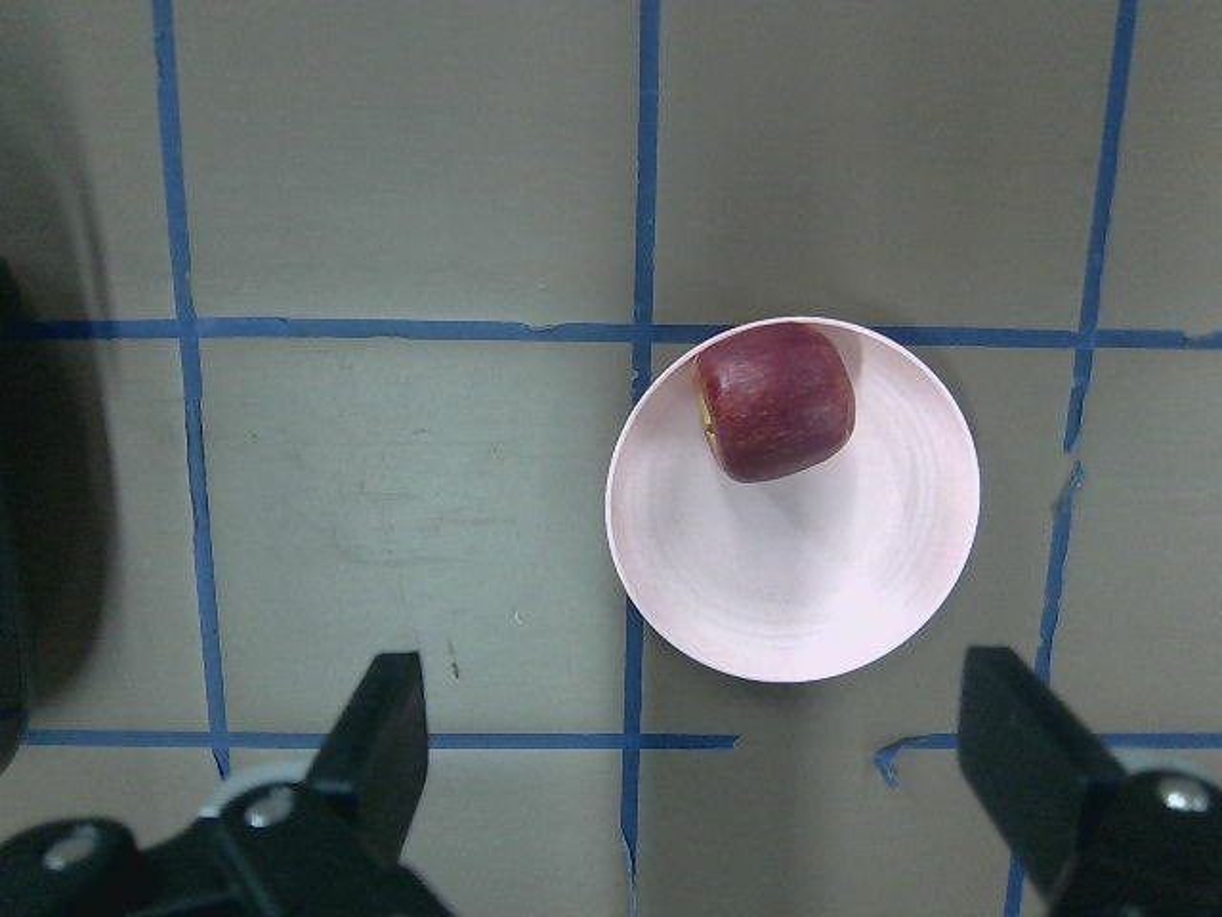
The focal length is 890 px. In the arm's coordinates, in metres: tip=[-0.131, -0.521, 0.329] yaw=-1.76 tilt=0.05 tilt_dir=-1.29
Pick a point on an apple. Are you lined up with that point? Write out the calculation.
Apple: at (778, 409)
Where the gripper would land: (634, 424)
Offset right in the image ≈ 0.063 m
Offset up in the image ≈ 0.014 m
Image right, in the arm's axes = (cos(yaw), sin(yaw)) = (cos(-1.76), sin(-1.76)) = (-0.188, -0.982)
Image up, in the arm's axes = (-sin(yaw), cos(yaw)) = (0.982, -0.188)
Move = offset right × image right + offset up × image up = 0.063 × (-0.188, -0.982) + 0.014 × (0.982, -0.188) = (0.002, -0.064) m
Target = tip + move = (-0.131, -0.521) + (0.002, -0.064) = (-0.129, -0.585) m
Distance to move = √(0.002² + (-0.064)²) = 0.064 m
Lined up (within 0.02 m)? 0.064 ≥ 0.02, so no
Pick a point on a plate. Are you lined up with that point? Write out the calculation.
Plate: at (795, 577)
Where the gripper would land: (634, 424)
Offset right in the image ≈ 0.090 m
Offset up in the image ≈ -0.092 m
Image right, in the arm's axes = (cos(yaw), sin(yaw)) = (cos(-1.76), sin(-1.76)) = (-0.188, -0.982)
Image up, in the arm's axes = (-sin(yaw), cos(yaw)) = (0.982, -0.188)
Move = offset right × image right + offset up × image up = 0.090 × (-0.188, -0.982) + (-0.092) × (0.982, -0.188) = (-0.107, -0.071) m
Target = tip + move = (-0.131, -0.521) + (-0.107, -0.071) = (-0.238, -0.592) m
Distance to move = √((-0.107)² + (-0.071)²) = 0.128 m
Lined up (within 0.02 m)? 0.128 ≥ 0.02, so no
